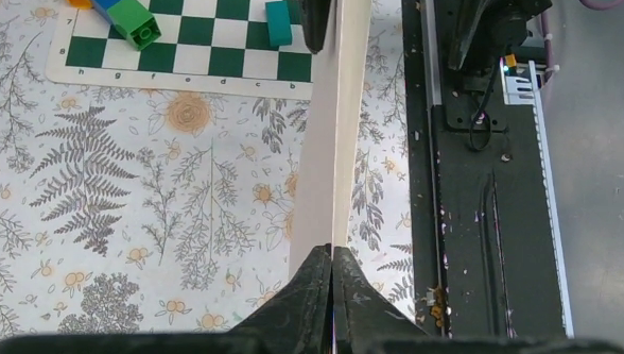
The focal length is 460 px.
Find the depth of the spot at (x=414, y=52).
21.2 inches from the camera.

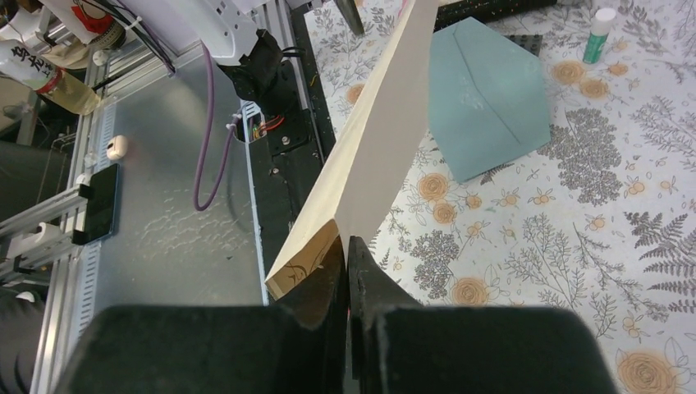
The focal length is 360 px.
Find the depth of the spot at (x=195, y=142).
26.9 inches from the camera.

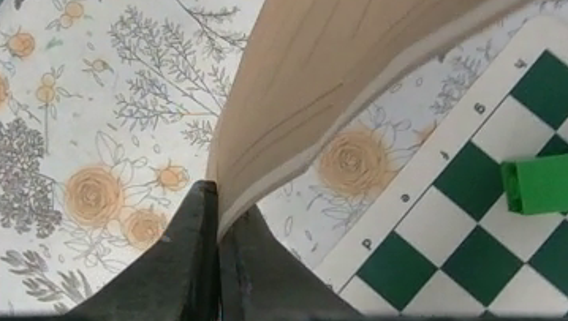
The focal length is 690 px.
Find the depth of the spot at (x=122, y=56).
17.8 inches from the camera.

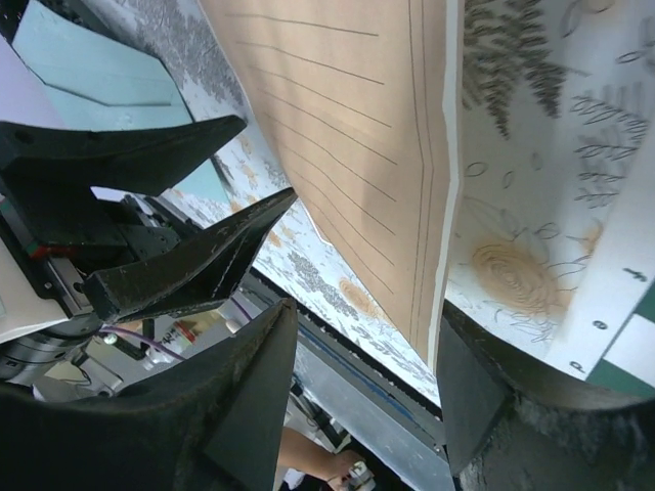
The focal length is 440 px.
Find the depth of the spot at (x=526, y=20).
4.4 inches from the camera.

